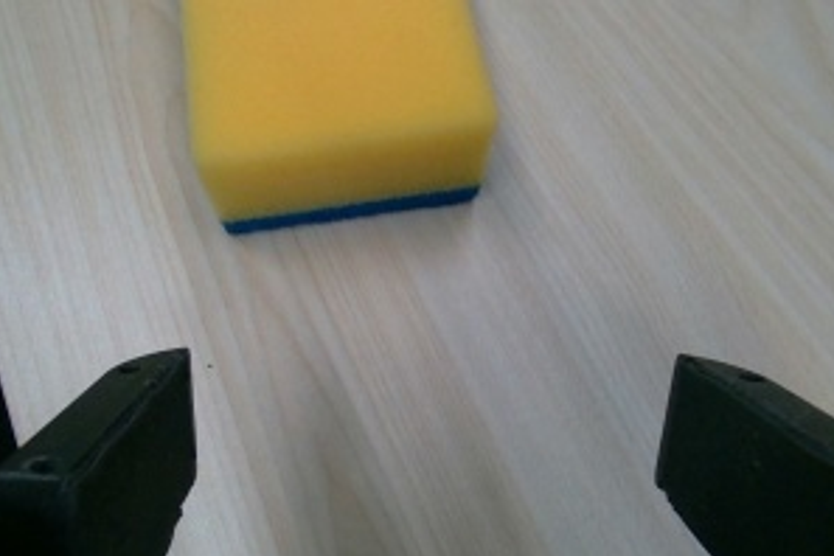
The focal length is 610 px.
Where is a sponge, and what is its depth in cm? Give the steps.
Pixel: (335, 105)
Edge pixels: (189, 116), (495, 116)
Size in the image = 495 - 189 = 306 px
True size: about 6.9 cm
Depth = focal length * true size / size in the image = 610 * 6.9 / 306 = 13.8 cm
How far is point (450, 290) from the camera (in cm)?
15.9
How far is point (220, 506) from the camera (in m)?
0.145
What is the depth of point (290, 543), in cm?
14.2
